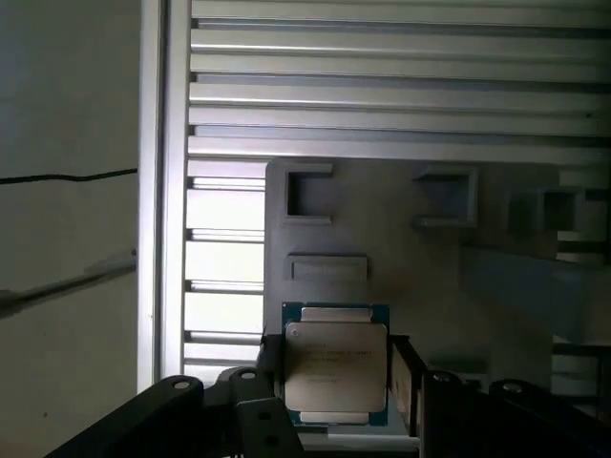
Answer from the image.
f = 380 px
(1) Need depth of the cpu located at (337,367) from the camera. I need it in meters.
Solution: 0.157 m
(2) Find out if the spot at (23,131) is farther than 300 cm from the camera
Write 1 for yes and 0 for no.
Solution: 0
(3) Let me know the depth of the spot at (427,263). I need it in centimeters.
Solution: 28.0 cm
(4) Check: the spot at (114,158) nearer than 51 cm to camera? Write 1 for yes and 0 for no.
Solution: 0
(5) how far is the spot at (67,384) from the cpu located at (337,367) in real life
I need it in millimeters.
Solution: 1338 mm
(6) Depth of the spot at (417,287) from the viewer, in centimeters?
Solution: 28.1 cm
